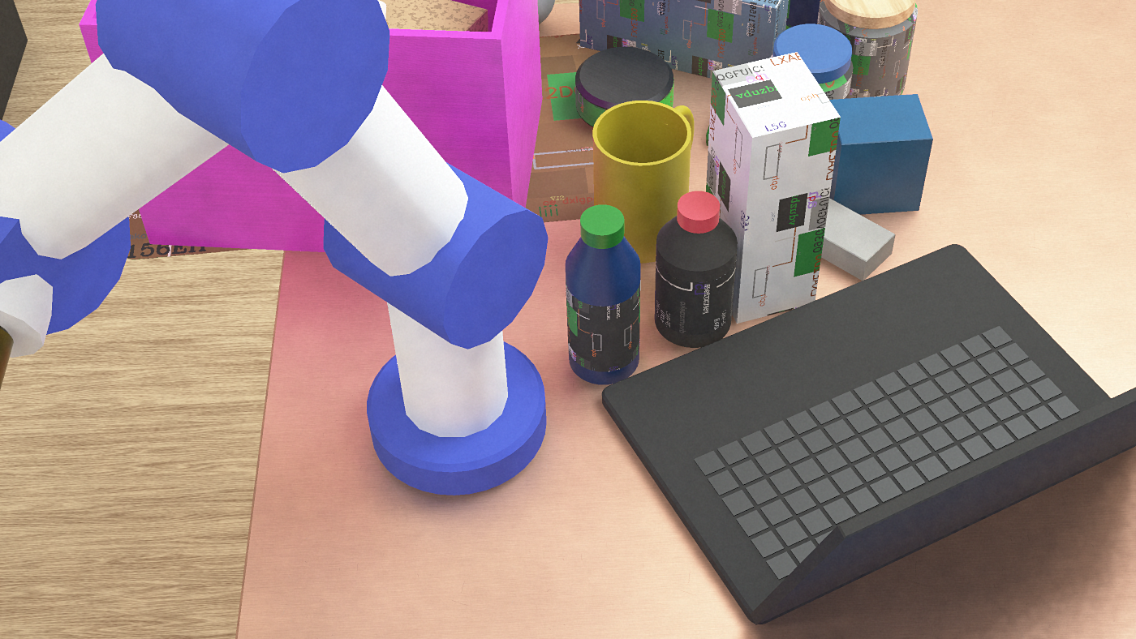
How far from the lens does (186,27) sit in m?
0.709

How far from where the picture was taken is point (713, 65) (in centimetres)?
135.7

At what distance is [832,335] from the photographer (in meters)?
1.148

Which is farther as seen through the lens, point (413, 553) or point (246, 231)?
point (246, 231)

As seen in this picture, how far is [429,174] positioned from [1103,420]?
1.337 feet

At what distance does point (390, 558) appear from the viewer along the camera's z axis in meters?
1.041

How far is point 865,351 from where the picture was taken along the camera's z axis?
1137mm

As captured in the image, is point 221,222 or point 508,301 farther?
point 221,222

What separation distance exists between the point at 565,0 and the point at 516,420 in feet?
5.368

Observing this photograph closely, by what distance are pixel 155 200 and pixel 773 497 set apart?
537 millimetres

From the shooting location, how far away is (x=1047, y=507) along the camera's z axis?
105.5 centimetres

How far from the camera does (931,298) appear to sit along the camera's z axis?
1171 mm

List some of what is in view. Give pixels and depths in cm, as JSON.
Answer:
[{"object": "mug", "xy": [643, 182], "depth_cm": 115.6}]

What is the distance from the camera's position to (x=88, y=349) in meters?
2.094

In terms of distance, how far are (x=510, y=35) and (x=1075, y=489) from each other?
1.677 feet

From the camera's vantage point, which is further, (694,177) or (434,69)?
(694,177)

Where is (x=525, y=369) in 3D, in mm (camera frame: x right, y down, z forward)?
(-31, 36, 1104)

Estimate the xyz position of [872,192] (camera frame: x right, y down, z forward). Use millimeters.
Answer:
(244, -102, 1232)
